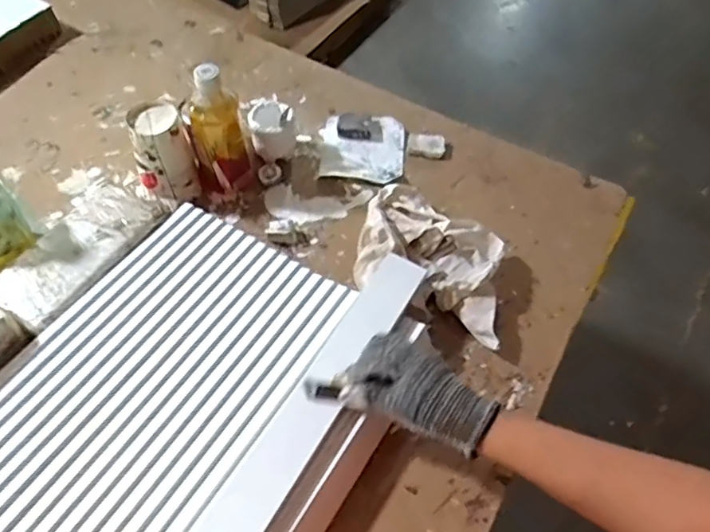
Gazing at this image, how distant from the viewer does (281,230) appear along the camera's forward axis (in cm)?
75.7

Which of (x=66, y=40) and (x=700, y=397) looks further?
(x=700, y=397)

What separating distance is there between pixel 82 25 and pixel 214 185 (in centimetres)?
48.2

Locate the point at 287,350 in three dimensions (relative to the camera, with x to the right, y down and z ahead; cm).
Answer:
(-7.6, 9.4, 64.6)

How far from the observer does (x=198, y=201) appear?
31.17 inches

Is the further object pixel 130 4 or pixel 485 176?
pixel 130 4

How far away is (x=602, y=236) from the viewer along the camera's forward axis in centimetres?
83.8

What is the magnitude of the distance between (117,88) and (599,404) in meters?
1.417

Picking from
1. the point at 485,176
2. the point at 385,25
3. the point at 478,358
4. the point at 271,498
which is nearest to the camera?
the point at 271,498

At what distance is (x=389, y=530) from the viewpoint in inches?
22.42

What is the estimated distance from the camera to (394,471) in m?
0.600

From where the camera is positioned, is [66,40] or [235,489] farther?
[66,40]

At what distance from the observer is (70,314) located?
639 millimetres

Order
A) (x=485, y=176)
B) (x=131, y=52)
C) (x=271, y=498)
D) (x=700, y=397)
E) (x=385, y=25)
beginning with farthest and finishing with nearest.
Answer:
(x=385, y=25) > (x=700, y=397) > (x=131, y=52) > (x=485, y=176) > (x=271, y=498)

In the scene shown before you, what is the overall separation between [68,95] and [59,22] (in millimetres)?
171

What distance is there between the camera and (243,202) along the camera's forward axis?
805mm

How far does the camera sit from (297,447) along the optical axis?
55.5 centimetres

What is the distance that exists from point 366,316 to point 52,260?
370 millimetres

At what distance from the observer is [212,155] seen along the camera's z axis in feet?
2.439

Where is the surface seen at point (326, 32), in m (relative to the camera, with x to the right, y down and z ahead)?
(-0.124, -1.008, 2.503)

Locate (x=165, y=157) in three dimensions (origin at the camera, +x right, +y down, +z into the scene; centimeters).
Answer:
(-24.3, -13.9, 73.7)

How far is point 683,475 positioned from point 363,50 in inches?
100.43

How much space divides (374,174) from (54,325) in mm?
461
